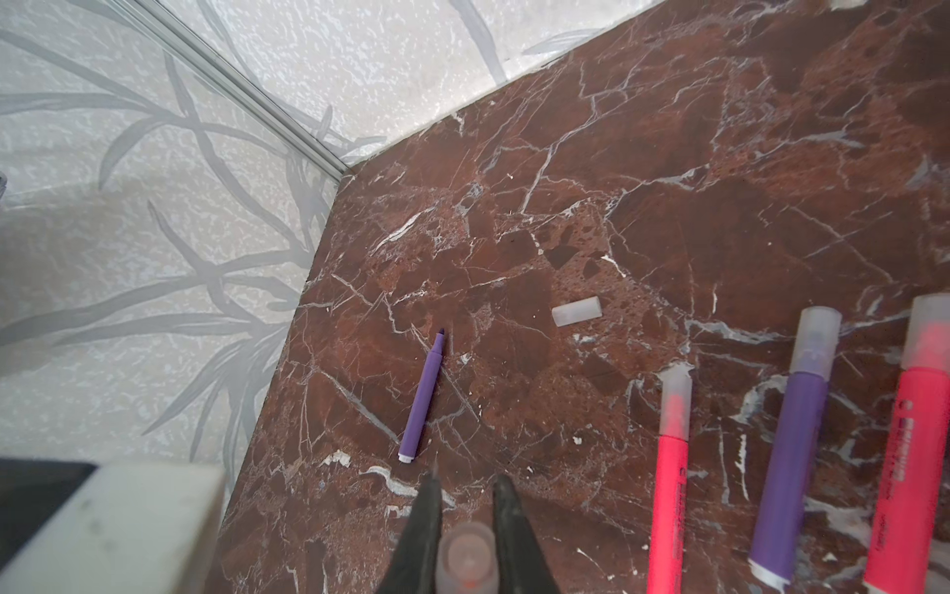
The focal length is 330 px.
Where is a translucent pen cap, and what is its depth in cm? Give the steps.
Pixel: (678, 382)
Edge pixels: (675, 364), (675, 437)
Apparent size = 437 - 364 = 73 px
True size: about 4.5 cm
Depth = focal length * true size / apparent size = 330 * 4.5 / 73 = 20.3 cm
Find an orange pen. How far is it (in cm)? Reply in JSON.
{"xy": [664, 576], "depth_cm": 18.0}
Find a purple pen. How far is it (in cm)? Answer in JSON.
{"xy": [433, 360], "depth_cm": 33.4}
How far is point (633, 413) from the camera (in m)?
0.227
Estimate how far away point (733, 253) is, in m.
0.228
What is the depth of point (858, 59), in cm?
22.9
